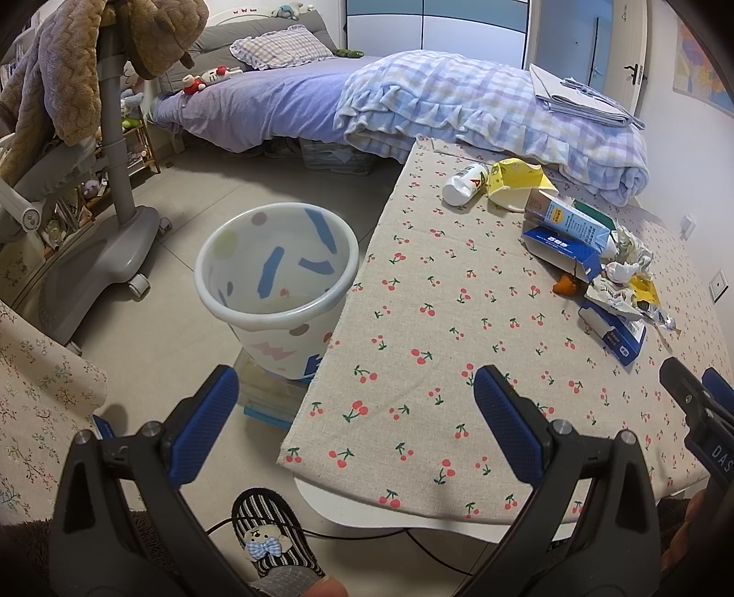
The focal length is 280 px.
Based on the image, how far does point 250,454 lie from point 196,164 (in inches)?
55.26

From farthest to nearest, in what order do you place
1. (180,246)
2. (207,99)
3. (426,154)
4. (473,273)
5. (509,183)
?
(207,99) > (180,246) > (426,154) > (509,183) > (473,273)

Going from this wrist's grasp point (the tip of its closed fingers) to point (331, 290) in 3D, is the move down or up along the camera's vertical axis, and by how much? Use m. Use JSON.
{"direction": "up", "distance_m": 0.033}

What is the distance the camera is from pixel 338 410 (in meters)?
0.185

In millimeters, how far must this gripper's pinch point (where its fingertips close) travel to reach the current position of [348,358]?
84

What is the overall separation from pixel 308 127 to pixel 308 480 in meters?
0.833

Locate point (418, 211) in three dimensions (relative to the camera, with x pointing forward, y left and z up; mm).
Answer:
(337, -77, 96)

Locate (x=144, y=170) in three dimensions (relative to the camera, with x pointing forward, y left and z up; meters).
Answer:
(1.238, 1.282, 0.721)

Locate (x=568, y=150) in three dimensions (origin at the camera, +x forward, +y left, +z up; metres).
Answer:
(0.350, -0.378, 0.247)

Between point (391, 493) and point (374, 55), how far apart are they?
9.716 ft

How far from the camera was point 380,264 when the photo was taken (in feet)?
0.909

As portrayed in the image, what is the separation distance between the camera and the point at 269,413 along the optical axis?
1.178 feet

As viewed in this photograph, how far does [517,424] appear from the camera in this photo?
0.069 meters

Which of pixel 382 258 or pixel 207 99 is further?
pixel 207 99

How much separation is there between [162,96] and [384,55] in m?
1.963

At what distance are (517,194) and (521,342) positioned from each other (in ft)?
0.785

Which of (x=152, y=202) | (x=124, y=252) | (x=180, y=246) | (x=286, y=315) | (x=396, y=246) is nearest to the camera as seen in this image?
(x=286, y=315)

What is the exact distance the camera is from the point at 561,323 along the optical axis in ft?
0.749

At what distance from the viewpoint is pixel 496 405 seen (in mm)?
85

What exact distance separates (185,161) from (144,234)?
0.849 meters

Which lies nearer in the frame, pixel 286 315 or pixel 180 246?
pixel 286 315

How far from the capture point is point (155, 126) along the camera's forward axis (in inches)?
45.16

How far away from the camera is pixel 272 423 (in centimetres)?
35.1

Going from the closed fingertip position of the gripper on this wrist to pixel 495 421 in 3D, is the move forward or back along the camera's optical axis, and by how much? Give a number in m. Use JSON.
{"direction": "back", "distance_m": 0.047}

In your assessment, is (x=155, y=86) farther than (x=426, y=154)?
Yes

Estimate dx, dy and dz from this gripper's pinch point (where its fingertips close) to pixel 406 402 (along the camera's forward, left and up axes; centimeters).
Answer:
(5.7, -3.6, -4.6)

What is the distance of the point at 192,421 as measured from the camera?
0.067 meters
